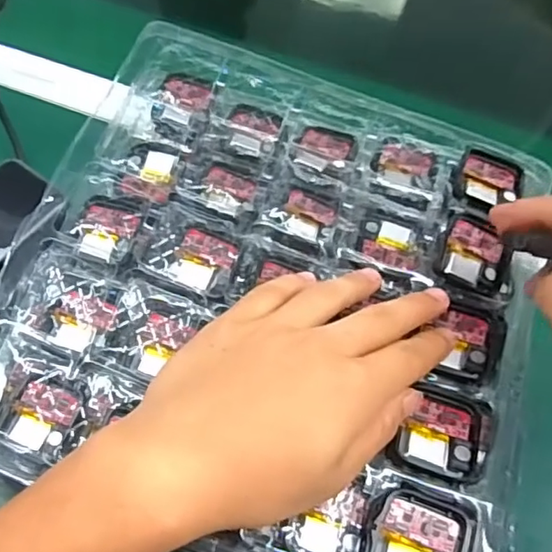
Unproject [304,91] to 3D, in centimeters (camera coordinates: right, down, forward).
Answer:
(1.3, -11.0, 37.9)

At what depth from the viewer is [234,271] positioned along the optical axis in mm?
309

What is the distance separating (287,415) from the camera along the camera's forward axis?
0.221 metres

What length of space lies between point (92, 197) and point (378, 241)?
6.65 inches

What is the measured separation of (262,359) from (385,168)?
0.612ft

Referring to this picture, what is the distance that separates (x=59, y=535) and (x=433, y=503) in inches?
6.45

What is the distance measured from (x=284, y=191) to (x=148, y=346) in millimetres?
128

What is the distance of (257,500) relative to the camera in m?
0.211

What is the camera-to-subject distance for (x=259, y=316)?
0.874 feet

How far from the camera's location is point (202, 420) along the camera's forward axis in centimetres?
21.3

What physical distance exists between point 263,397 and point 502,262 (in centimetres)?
17.9

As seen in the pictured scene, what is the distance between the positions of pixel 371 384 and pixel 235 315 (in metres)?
0.069

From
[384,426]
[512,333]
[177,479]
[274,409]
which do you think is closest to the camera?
[177,479]

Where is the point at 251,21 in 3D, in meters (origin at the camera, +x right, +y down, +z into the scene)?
(-0.067, -0.505, 1.245)

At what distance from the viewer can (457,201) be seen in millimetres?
356

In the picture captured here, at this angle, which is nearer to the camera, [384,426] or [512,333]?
[384,426]

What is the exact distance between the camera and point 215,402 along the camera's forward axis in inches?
8.71

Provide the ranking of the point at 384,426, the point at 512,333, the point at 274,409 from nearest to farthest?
the point at 274,409 < the point at 384,426 < the point at 512,333

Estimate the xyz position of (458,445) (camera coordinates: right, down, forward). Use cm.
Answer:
(8.2, 8.2, 27.5)

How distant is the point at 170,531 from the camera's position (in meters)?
0.195

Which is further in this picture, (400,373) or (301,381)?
(400,373)

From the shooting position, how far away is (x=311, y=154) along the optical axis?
1.245 feet
